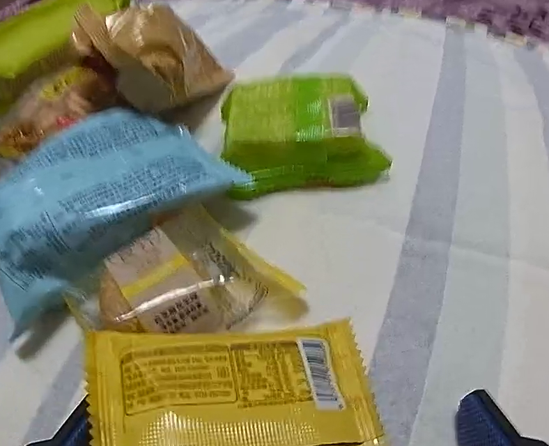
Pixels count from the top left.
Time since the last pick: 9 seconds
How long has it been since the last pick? It has been 9 seconds since the last pick.
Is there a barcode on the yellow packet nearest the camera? Yes, there is.
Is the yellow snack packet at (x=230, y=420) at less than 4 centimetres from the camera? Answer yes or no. no
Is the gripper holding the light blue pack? No, it isn't.
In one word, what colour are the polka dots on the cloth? Grey, though they're stripes rather than polka dots.
